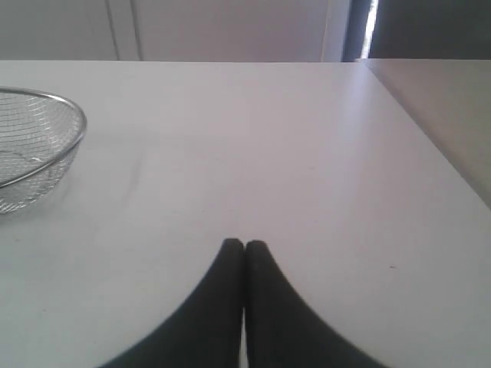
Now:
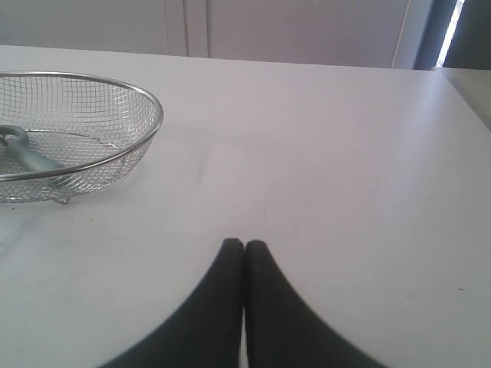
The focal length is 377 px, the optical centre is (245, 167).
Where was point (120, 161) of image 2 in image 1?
[43, 175]
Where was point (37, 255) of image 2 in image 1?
out of view
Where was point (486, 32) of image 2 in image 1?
[402, 23]
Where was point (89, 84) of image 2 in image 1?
[3, 96]
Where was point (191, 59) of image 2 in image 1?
[120, 63]
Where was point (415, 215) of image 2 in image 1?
[346, 200]
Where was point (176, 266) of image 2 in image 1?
[112, 279]
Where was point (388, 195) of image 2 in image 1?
[321, 184]
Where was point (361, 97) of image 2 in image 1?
[292, 91]
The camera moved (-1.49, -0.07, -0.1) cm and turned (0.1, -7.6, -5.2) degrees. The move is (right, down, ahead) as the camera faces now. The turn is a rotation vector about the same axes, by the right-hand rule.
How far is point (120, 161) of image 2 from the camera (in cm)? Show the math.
In image 1: (43, 175)
Lens distortion: small
Without the rotation = (43, 175) rotated by (-0.1, 7.6, 5.2) degrees = (103, 160)
Shift in x = 103 - 120 = -17 px
Pixels from centre = 103 - 245 = -142 px
Depth = (focal length × move right - pixels from centre × move ahead) / shift = (377 × (-1.49) - (-142) × (-0.1)) / (-17) = (-561.73 - 14.2) / (-17) = -575.93 / (-17) = 33.9 cm
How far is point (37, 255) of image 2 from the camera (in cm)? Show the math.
In image 1: out of view, so can't triangulate
Depth by eye ≈ 31.9 cm
